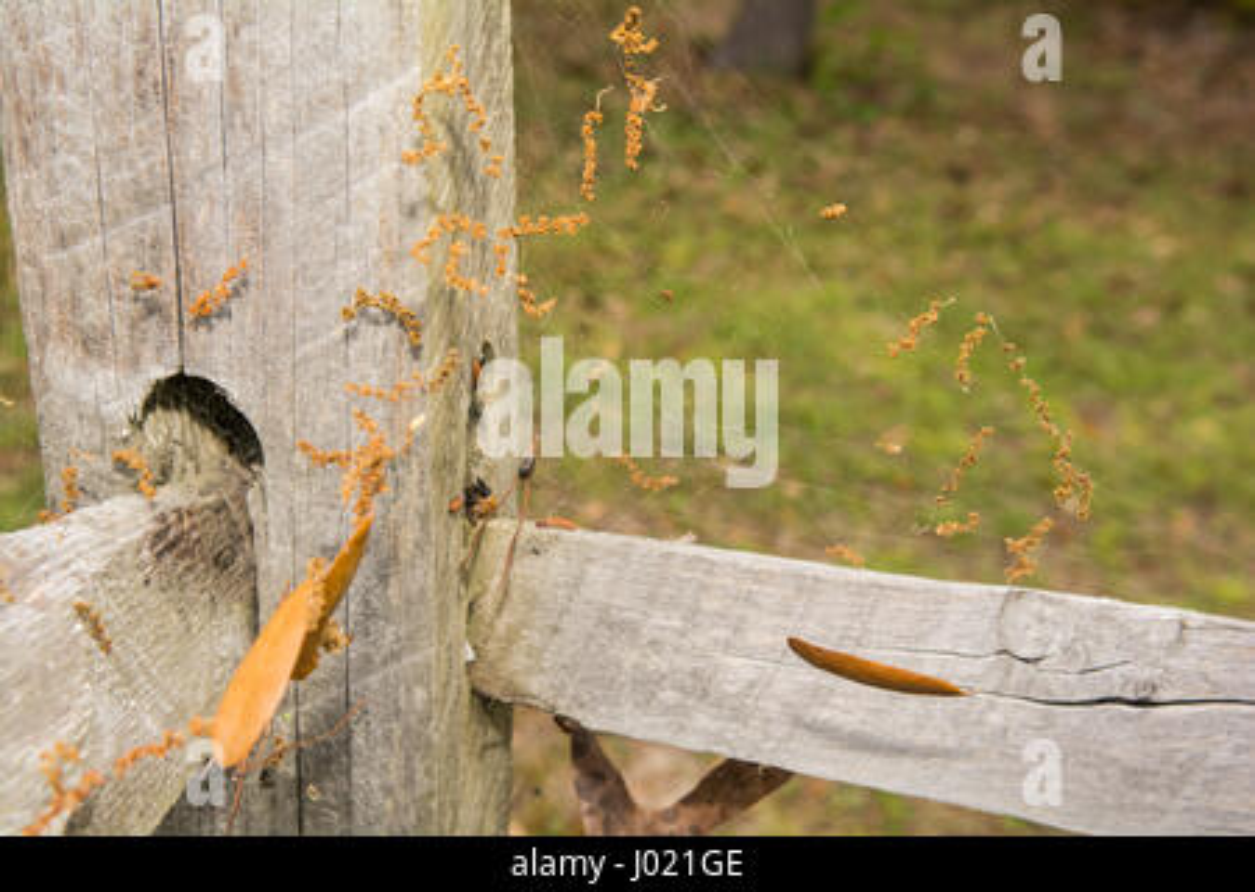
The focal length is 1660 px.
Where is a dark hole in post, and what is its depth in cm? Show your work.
Pixel: (207, 413)
Edge pixels: (157, 383), (263, 455)
Size in the image = √((263 − 157)² + (455 − 383)²) = 128 px
Actual size ≈ 4.0 cm
Distance = focal length × actual size ÷ size in the image = 1660 × 4.0 ÷ 128 = 51.9 cm
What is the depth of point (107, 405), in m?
0.509
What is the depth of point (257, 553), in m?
0.521
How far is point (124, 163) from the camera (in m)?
0.488
